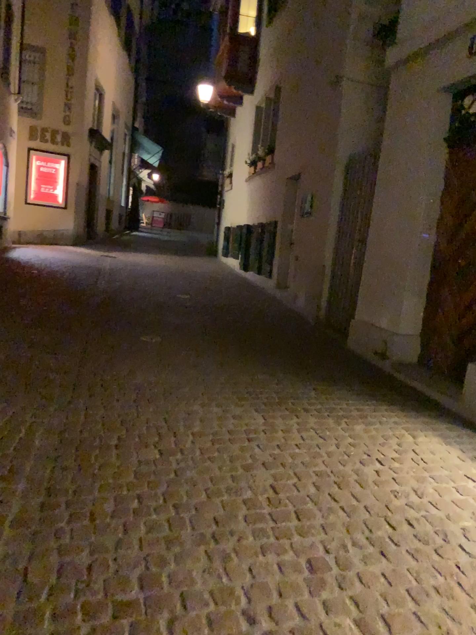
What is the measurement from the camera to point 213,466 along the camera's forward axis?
2686 mm

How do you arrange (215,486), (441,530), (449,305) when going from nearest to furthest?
(441,530) → (215,486) → (449,305)

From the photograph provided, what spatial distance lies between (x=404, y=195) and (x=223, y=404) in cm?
260

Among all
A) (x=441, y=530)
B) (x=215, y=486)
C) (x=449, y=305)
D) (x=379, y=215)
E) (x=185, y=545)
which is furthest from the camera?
(x=379, y=215)

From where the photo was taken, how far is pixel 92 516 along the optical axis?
2197 millimetres

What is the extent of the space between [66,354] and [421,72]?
12.6 ft

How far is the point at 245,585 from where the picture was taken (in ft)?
6.08

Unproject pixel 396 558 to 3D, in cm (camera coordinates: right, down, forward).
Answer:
(62, 96, 205)

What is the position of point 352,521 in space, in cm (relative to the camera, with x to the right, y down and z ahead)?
(50, 91, 228)

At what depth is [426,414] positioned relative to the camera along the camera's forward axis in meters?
3.64

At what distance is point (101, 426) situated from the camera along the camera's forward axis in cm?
307

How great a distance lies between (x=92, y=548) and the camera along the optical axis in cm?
199

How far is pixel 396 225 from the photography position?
480 cm

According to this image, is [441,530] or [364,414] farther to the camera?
[364,414]

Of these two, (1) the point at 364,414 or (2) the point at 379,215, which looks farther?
(2) the point at 379,215

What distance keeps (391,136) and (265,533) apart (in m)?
3.98

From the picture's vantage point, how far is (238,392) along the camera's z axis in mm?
3822

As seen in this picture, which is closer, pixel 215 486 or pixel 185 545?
pixel 185 545

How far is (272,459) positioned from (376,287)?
2.58m

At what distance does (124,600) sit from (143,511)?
53 centimetres

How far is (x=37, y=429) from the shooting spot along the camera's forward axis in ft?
9.73

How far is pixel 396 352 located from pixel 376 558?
2.81m

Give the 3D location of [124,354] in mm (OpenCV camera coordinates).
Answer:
(-972, 379, 4520)
